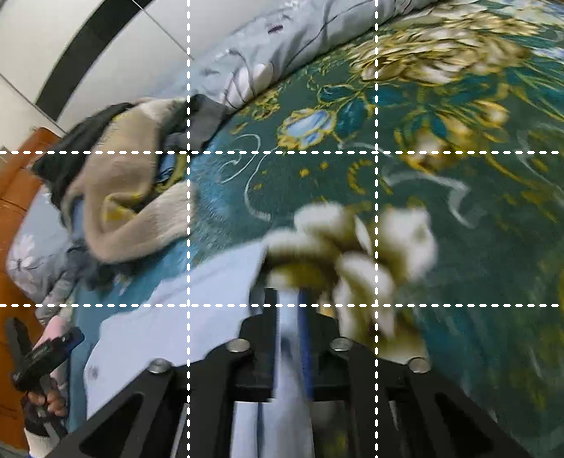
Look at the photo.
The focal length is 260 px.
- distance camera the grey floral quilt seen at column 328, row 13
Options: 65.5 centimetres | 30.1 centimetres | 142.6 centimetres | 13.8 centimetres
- 30.1 centimetres
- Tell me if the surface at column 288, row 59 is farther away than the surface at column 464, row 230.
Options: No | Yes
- Yes
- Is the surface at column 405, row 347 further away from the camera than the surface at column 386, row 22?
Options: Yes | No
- No
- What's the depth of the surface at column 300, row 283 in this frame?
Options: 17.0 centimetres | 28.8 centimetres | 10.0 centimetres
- 17.0 centimetres
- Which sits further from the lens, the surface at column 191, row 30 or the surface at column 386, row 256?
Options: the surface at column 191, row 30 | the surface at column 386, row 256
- the surface at column 191, row 30
